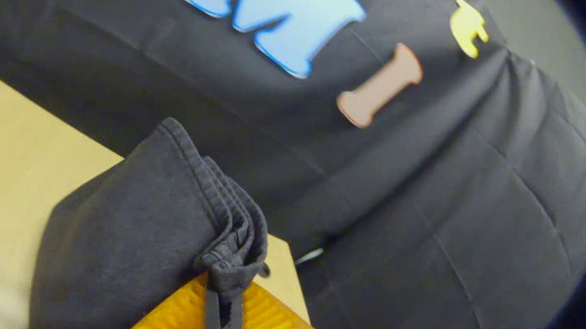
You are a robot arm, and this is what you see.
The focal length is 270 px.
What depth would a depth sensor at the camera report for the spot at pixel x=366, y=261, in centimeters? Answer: Its depth is about 85.2 cm.
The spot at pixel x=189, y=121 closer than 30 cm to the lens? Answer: no
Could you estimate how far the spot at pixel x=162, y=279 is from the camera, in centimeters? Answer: 12.5 cm or so.
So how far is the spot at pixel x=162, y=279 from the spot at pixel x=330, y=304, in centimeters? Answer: It comes to 88.5 cm.
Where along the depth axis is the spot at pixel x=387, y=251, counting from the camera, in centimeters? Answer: Somewhere near 82.9 cm.
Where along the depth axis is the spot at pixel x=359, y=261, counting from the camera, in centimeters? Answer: I'd say 87.1 cm.
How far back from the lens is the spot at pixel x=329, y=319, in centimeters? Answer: 76.4 cm, roughly.
